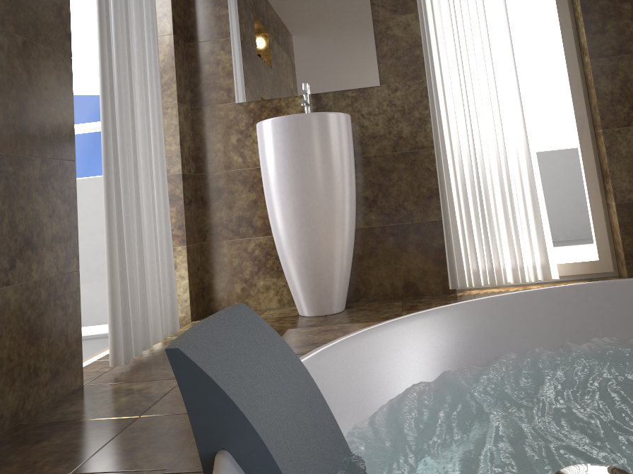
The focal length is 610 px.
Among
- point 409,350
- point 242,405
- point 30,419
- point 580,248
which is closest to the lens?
point 242,405

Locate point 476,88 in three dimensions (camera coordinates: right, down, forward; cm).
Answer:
(81, -74, 298)

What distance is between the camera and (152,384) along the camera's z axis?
6.59ft

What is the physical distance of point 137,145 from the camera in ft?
7.88

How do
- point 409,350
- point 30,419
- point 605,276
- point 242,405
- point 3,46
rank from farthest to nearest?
1. point 605,276
2. point 30,419
3. point 3,46
4. point 409,350
5. point 242,405

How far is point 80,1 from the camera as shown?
9.76 ft

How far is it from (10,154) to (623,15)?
280cm

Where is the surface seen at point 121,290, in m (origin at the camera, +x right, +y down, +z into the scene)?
(-0.68, 0.18, 2.22)

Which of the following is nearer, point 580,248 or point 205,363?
point 205,363

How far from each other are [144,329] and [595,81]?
2.36m

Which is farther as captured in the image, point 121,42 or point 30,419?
point 121,42

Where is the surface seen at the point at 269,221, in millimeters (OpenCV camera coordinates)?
(-241, -81, 3191)

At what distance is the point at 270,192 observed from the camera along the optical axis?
2.81m

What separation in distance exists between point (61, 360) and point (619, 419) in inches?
60.2

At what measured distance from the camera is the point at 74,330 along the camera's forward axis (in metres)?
2.03

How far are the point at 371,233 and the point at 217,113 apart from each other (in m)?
1.02

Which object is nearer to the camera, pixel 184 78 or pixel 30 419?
pixel 30 419

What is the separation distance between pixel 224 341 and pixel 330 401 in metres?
0.32

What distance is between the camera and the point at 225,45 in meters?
3.17

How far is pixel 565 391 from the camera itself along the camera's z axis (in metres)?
1.27

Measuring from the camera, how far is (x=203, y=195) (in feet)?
10.6

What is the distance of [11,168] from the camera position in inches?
67.2

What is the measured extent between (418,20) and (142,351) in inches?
79.4
